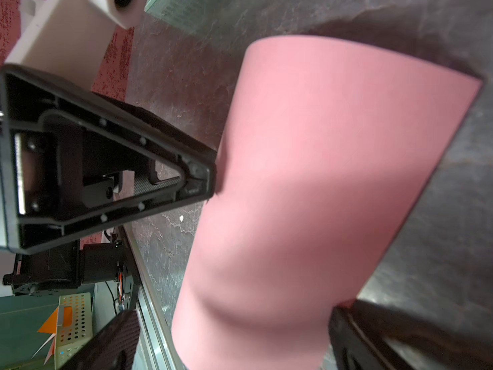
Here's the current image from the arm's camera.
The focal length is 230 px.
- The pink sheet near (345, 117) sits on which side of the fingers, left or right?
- Right
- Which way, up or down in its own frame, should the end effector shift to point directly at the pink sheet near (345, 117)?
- Up
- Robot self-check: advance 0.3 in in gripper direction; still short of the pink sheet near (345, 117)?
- Yes
